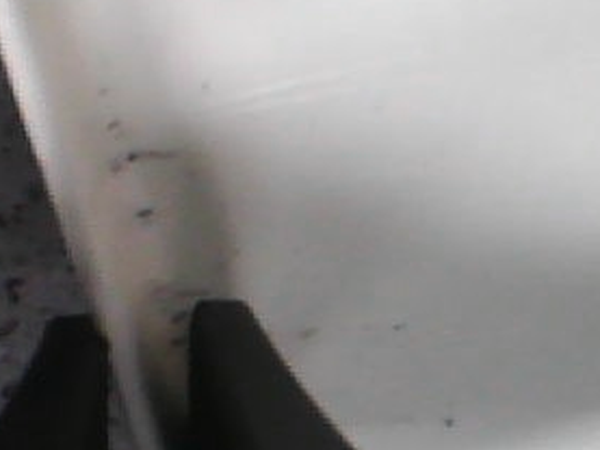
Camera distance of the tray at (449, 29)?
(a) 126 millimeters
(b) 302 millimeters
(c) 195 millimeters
a
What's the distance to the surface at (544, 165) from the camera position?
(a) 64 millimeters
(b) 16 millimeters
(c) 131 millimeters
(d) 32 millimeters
c
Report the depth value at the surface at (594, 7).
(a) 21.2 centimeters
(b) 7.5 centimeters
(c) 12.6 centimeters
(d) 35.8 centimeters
c
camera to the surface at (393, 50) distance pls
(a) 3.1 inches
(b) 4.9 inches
b
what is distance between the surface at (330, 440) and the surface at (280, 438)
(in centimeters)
0.4 centimeters
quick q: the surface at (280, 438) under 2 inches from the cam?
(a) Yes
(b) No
b
